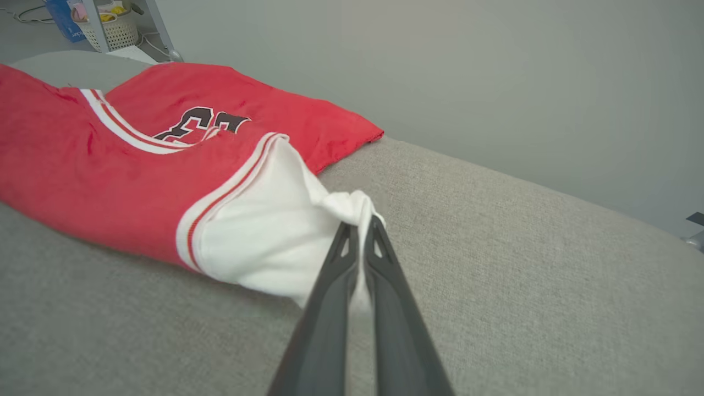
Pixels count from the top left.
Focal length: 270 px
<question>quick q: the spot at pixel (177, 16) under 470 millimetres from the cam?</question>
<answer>No</answer>
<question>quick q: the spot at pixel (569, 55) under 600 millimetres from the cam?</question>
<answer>Yes</answer>
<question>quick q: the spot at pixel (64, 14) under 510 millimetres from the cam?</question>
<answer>No</answer>
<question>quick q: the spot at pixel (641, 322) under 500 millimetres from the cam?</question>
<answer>Yes</answer>
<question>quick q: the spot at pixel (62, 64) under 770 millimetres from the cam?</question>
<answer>Yes</answer>
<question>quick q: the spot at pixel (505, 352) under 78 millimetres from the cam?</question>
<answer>No</answer>
